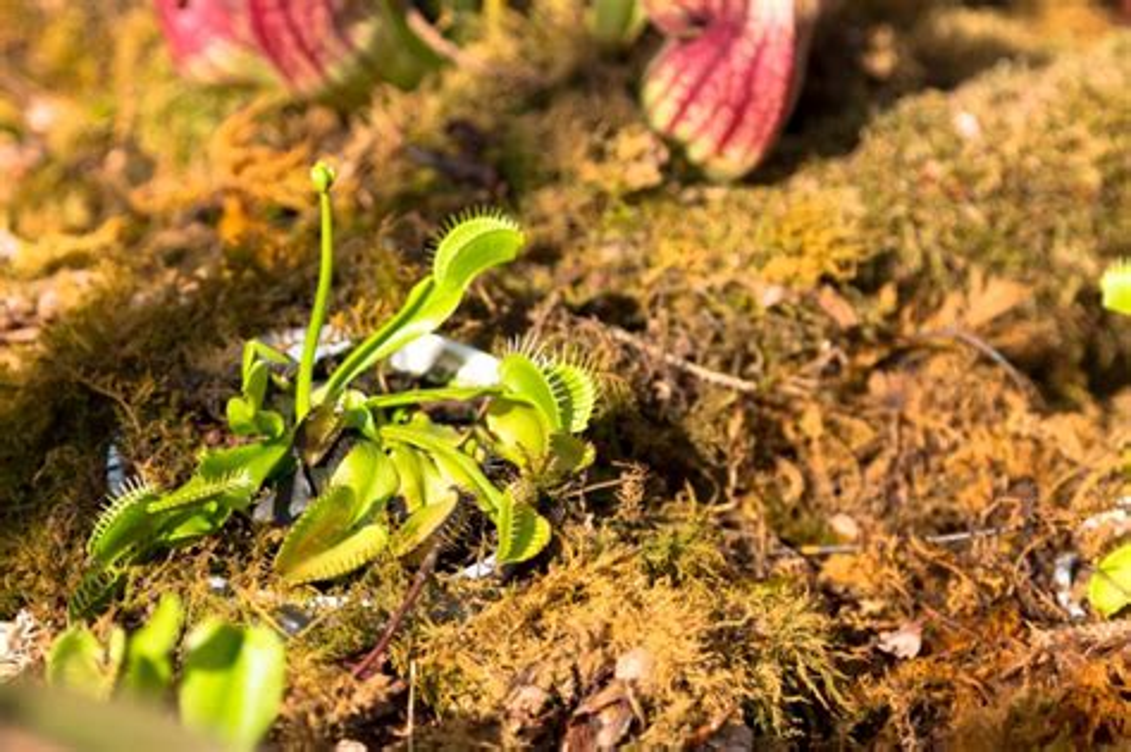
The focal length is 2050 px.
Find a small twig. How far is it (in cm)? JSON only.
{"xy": [929, 538], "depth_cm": 48.0}
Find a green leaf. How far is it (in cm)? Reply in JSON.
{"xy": [433, 292], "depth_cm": 44.1}
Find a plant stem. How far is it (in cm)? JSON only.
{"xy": [320, 292], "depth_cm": 43.0}
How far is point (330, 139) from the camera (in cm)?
60.3
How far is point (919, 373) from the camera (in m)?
0.537
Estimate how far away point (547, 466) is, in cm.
43.0
